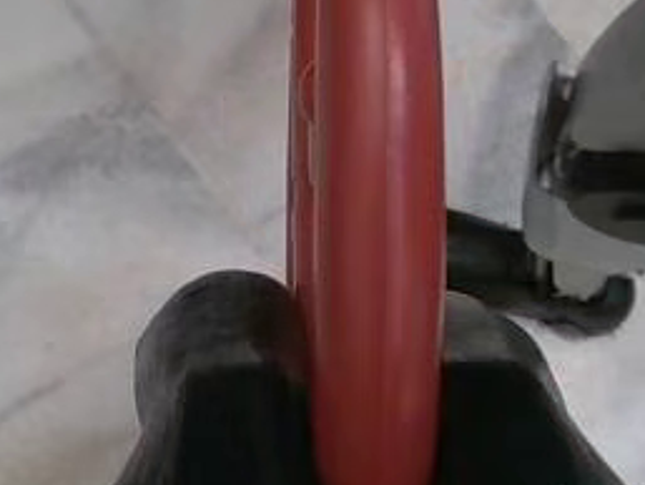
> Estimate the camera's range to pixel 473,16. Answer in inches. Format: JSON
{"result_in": 34}
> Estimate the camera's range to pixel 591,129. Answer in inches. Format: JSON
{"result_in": 17}
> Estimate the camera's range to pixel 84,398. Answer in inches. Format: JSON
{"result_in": 29}
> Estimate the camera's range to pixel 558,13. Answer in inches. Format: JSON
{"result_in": 35}
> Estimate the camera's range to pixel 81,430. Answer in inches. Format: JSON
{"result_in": 28}
